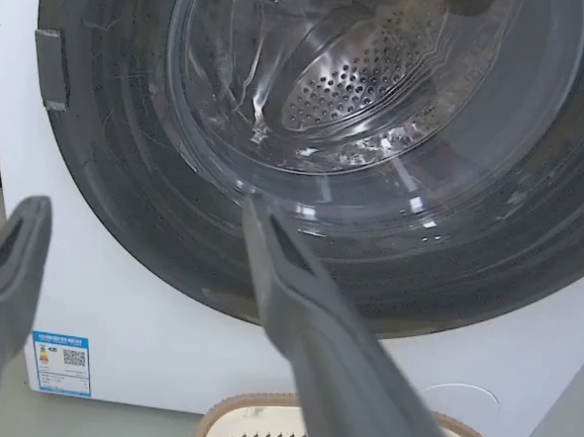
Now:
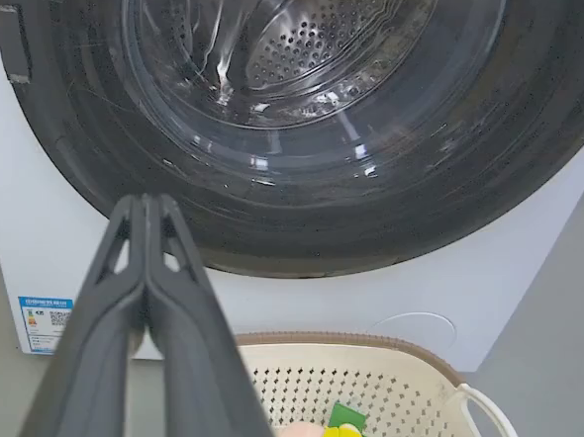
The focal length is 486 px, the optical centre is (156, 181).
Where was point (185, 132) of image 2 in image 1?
[227, 176]
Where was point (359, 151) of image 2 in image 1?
[415, 204]
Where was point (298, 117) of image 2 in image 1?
[344, 163]
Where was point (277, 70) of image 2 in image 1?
[314, 112]
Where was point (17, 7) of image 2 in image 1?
[60, 32]
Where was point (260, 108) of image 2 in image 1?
[307, 153]
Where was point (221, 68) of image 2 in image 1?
[257, 106]
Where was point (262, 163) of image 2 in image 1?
[310, 212]
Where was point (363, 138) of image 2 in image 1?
[421, 190]
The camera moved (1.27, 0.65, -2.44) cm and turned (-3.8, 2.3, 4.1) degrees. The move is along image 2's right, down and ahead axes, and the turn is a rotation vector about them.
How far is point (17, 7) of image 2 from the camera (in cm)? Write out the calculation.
In image 1: (60, 32)
Lens distortion: small
With the camera's turn undone = (60, 32) rotated by (3.8, -2.3, -4.1) degrees = (25, 3)
Parallax in x = 25 - 17 = 8 px, too small to triangulate
Estimated depth: about 36.7 cm
